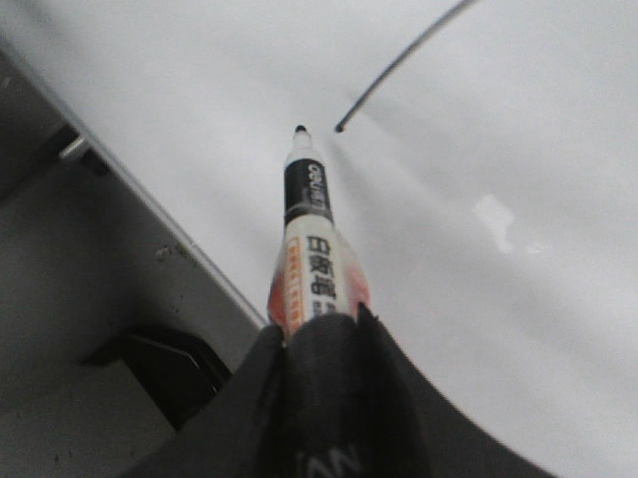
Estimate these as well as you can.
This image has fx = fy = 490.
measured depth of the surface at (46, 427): 658 mm
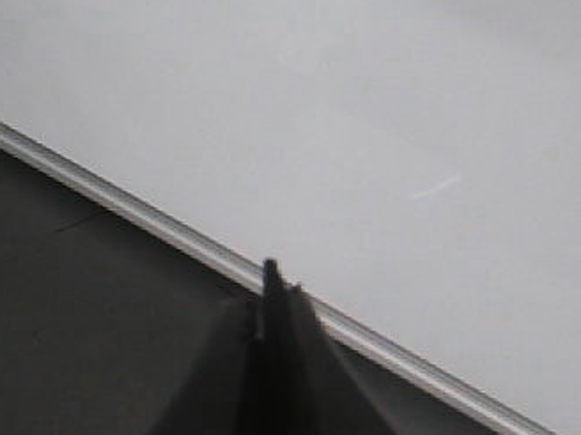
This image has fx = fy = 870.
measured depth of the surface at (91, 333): 1226 mm
